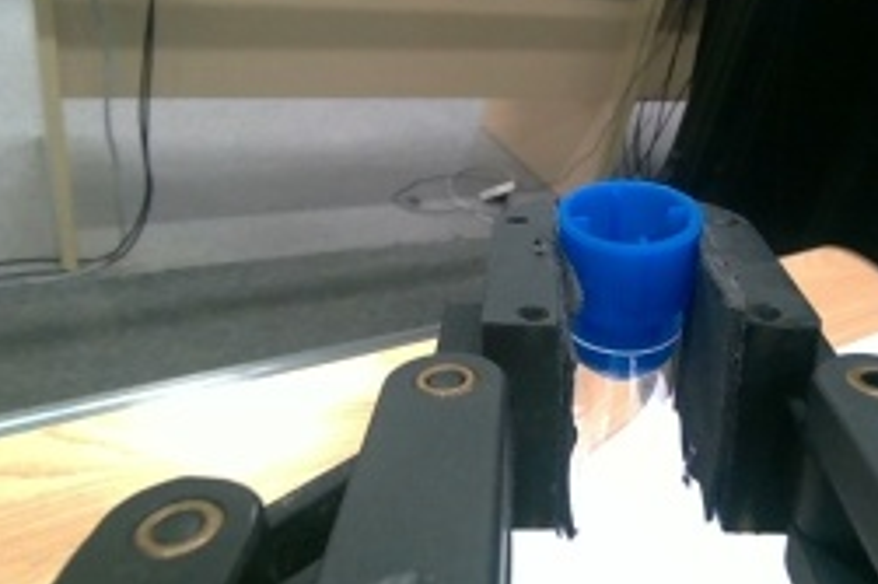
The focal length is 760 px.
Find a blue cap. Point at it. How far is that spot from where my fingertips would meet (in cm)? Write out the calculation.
Where the fingertips would meet: at (604, 268), depth ≈ 11.2 cm
Blue cap: at (627, 222), depth ≈ 10.3 cm
Forward = object depth − fingertip depth = 10.3 − 11.2 = -0.9 cm
Right of the fingertips ≈ 0.2 cm
Down from the fingertips ≈ -0.6 cm
Straight-line distance = √(forward² + right² + down²) = √((-0.9)² + 0.2² + (-0.6)²) = 1.1 cm
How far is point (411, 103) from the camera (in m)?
2.416
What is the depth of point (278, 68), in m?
1.390
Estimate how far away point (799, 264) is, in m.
0.553
